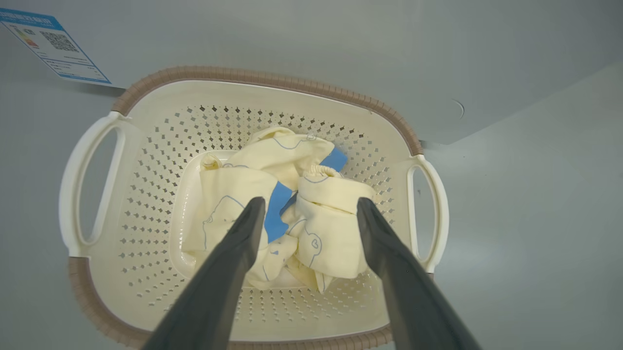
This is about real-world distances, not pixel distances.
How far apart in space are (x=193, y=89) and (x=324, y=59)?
13.1 centimetres

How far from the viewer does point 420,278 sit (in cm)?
6.7

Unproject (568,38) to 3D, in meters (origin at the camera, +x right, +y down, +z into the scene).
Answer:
(0.217, -0.110, 0.187)

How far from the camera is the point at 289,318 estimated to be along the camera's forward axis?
0.732 ft

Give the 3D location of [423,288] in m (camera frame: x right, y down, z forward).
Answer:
(0.031, 0.032, 0.064)

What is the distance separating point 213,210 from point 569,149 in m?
0.818

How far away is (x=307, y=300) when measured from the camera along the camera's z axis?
0.254 m

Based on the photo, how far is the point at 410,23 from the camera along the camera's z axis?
19.0 centimetres

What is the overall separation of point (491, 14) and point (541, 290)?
0.507 meters

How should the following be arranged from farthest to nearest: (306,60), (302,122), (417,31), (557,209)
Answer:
(557,209) → (302,122) → (306,60) → (417,31)

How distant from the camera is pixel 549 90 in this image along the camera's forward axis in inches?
9.91

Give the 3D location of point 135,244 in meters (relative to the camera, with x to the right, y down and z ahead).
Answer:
(-0.160, 0.069, 0.214)

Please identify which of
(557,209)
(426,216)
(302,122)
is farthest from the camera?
(557,209)

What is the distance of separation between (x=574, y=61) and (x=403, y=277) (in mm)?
293

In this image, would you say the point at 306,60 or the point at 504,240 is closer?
the point at 306,60

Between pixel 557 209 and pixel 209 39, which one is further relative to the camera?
pixel 557 209

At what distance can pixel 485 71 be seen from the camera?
234mm

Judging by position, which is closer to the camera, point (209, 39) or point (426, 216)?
point (209, 39)

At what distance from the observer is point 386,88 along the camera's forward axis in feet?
0.891

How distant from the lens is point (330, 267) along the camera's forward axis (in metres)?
0.253

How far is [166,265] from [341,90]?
0.856ft

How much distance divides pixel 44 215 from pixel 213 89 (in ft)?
0.847

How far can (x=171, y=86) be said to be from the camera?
0.217 metres
